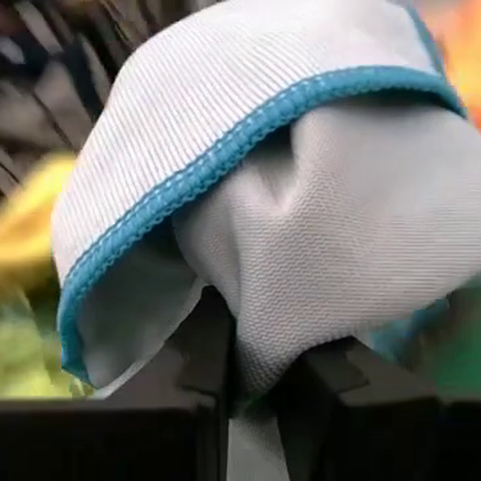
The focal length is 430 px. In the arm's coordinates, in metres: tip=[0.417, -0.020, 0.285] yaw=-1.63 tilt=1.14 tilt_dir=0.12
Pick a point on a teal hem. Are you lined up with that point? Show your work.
Teal hem: at (310, 92)
Spot straight below the gripper: (239, 312)
Gap right in the picture ~ 0.029 m
Gap up in the picture ~ 0.014 m
Picture right, in the arm's axes = (cos(yaw), sin(yaw)) = (cos(-1.63), sin(-1.63)) = (-0.059, -0.998)
Picture up, in the arm's axes = (-sin(yaw), cos(yaw)) = (0.998, -0.059)
Move = gap right * picture right + gap up * picture up = 0.029 * (-0.059, -0.998) + 0.014 * (0.998, -0.059) = (0.012, -0.030) m
Target = tip + move = (0.417, -0.020) + (0.012, -0.030) = (0.429, -0.050) m
Distance to move = sqrt(0.012**2 + (-0.030)**2) = 0.032 m
Lined up (within 0.02 m)? 0.032 >= 0.02, so no
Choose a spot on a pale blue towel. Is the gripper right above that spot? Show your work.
Pale blue towel: at (274, 314)
Spot straight below the gripper: (239, 312)
Gap right in the picture ~ 0.013 m
Gap up in the picture ~ -0.018 m
Picture right, in the arm's axes = (cos(yaw), sin(yaw)) = (cos(-1.63), sin(-1.63)) = (-0.059, -0.998)
Picture up, in the arm's axes = (-sin(yaw), cos(yaw)) = (0.998, -0.059)
Move = gap right * picture right + gap up * picture up = 0.013 * (-0.059, -0.998) + (-0.018) * (0.998, -0.059) = (-0.019, -0.012) m
Target = tip + move = (0.417, -0.020) + (-0.019, -0.012) = (0.398, -0.032) m
Distance to move = sqrt((-0.019)**2 + (-0.012)**2) = 0.022 m
Lined up (within 0.02 m)? 0.022 >= 0.02, so no
